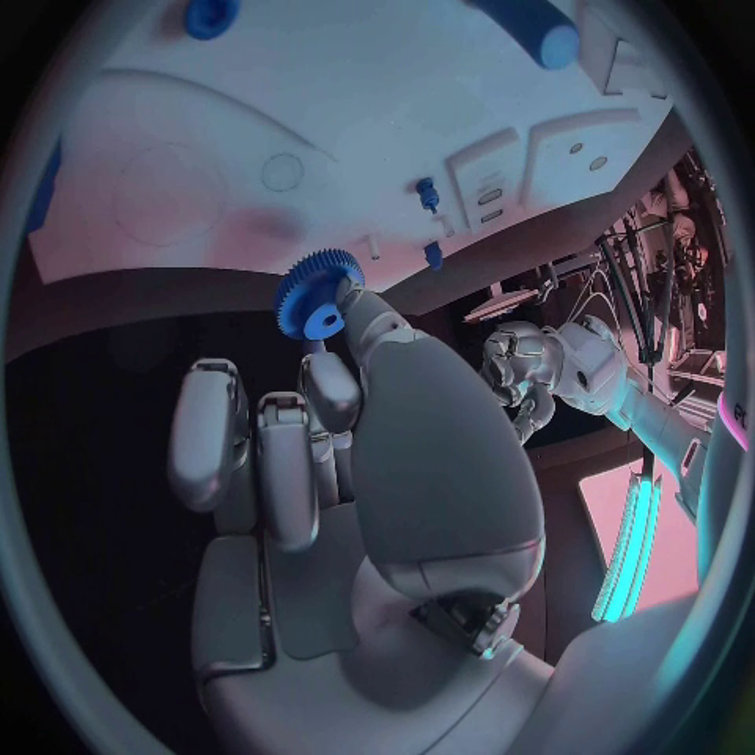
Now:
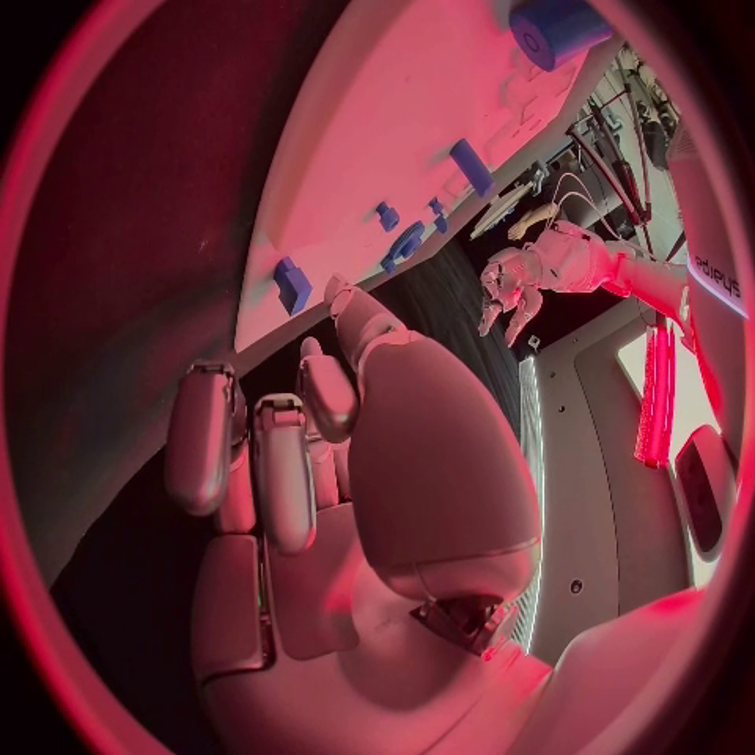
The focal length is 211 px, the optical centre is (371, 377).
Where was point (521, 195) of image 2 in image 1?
[523, 299]
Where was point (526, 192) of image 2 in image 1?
[529, 298]
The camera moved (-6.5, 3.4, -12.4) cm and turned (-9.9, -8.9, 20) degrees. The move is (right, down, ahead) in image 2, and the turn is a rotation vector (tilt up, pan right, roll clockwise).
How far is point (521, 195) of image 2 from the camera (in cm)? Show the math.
Same point in image 1: (523, 299)
Lens distortion: too large to triangulate
Depth by eye ~ 107.3 cm
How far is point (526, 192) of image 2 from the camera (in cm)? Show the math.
Same point in image 1: (529, 298)
Lens distortion: too large to triangulate
Depth by eye ~ 105.2 cm
